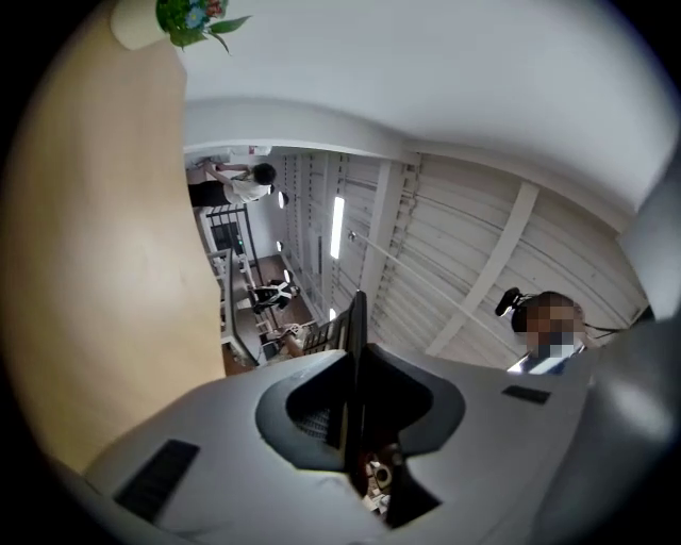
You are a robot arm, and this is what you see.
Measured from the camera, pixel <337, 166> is 3.32 m away.
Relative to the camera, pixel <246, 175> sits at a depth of 1.54 m.
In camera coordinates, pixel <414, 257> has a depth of 2.40 m.
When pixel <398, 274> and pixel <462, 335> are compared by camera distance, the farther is pixel <398, 274>.
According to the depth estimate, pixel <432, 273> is 2.19 m from the camera.
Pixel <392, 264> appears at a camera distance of 2.84 m.
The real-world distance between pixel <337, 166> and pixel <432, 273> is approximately 3.05 m.
